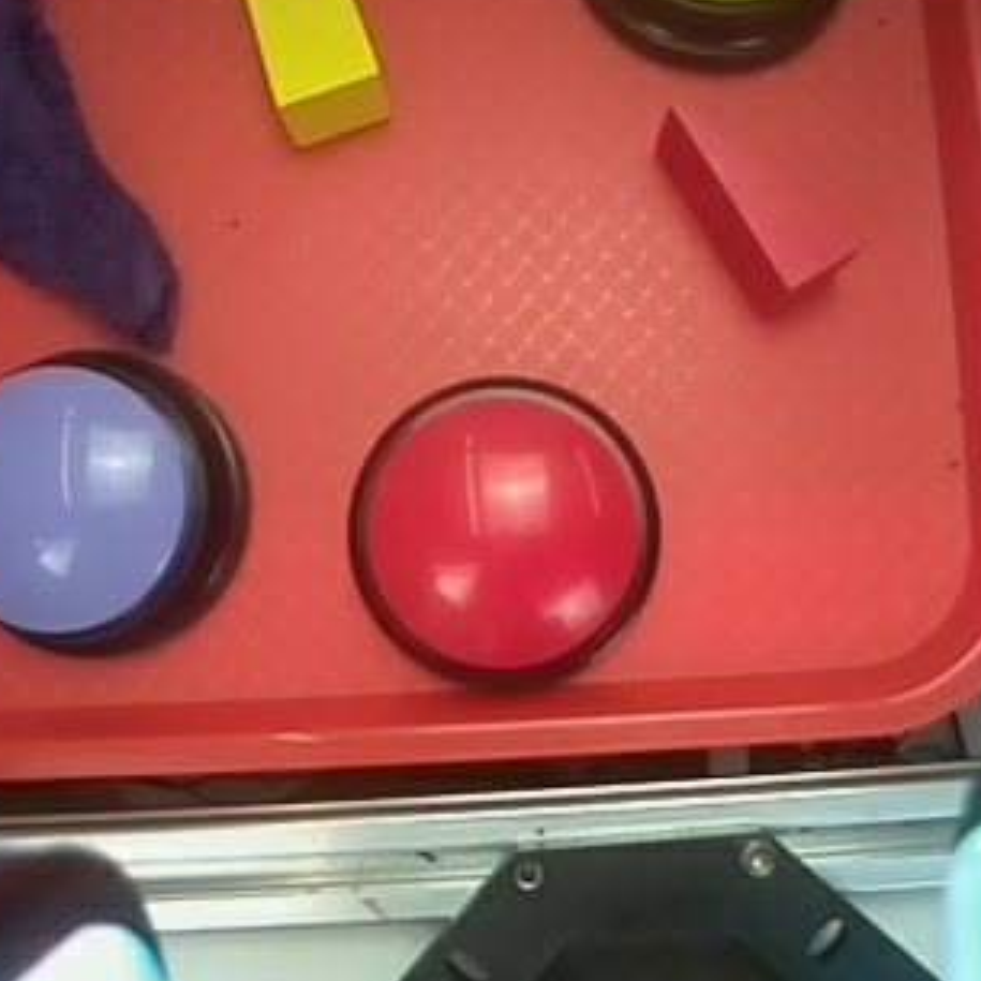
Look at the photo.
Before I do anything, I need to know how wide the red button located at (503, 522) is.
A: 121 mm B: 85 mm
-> B: 85 mm
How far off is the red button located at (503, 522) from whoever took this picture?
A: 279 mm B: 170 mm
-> A: 279 mm
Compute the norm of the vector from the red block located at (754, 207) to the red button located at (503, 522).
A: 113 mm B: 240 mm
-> A: 113 mm
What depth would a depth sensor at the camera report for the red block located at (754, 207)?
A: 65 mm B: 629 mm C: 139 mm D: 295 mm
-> D: 295 mm
